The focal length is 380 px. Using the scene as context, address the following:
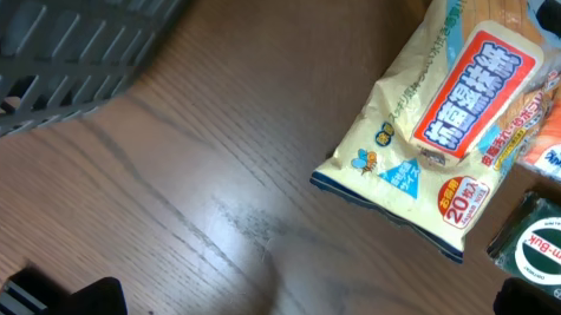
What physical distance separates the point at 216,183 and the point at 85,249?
0.144m

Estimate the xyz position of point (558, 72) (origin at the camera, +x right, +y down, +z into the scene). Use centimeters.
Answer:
(18.0, -5.5, 23.7)

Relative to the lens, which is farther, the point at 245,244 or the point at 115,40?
the point at 245,244

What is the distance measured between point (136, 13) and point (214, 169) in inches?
5.52

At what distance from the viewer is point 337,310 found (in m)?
0.334

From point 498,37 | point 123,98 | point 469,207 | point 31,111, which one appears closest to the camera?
point 31,111

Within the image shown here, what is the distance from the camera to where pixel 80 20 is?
0.194 meters

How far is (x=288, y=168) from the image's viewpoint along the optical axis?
322mm

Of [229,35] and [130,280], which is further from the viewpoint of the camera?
[130,280]

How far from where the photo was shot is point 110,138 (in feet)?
1.123

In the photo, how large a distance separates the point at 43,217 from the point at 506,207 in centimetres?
40.8

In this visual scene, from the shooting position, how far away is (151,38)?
0.280 m

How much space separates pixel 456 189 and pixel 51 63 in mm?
261

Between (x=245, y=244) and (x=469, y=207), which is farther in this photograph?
(x=245, y=244)

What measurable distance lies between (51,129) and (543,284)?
0.428 meters

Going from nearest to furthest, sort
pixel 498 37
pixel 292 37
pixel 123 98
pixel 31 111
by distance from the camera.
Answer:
1. pixel 31 111
2. pixel 498 37
3. pixel 292 37
4. pixel 123 98

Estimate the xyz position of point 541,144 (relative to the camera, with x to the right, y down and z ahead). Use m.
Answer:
(0.185, -0.009, 0.258)

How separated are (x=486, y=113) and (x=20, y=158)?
0.391m

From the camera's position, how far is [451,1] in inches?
9.53

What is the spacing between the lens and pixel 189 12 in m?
0.315

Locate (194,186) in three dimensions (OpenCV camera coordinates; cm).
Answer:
(-7.4, 2.6, 33.7)

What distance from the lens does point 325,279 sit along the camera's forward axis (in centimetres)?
33.2

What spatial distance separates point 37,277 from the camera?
0.378 m
